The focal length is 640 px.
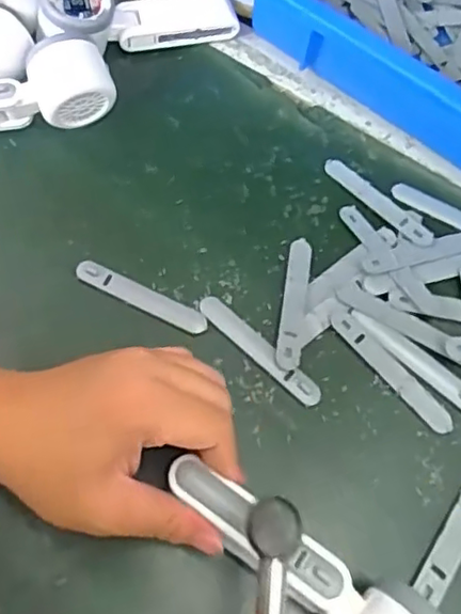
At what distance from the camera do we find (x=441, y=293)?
0.47 meters

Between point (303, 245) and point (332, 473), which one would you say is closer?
point (332, 473)

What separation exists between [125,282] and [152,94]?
0.18 metres

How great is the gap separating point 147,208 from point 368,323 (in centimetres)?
17.6

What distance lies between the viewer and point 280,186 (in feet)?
1.61

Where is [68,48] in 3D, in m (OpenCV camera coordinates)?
(-0.124, -0.196, 0.455)

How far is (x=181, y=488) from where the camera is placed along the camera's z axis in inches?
14.62

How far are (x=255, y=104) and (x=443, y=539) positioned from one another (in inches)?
12.87

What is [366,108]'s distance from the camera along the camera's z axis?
52.2 centimetres

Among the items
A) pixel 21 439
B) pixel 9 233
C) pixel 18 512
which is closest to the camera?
pixel 21 439

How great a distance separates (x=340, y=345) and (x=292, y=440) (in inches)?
2.76

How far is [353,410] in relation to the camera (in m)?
0.43

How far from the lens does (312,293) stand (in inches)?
18.00

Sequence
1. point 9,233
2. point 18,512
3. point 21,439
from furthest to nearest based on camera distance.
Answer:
point 9,233 > point 18,512 > point 21,439

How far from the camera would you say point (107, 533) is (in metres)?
0.36

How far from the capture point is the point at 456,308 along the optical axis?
462 mm

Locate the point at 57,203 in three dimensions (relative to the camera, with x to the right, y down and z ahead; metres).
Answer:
(-0.130, -0.078, 0.469)

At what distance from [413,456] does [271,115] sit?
0.875 ft

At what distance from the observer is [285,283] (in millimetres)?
459

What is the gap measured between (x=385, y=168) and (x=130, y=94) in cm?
22.3

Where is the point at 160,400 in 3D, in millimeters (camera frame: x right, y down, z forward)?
(-37, 45, 346)
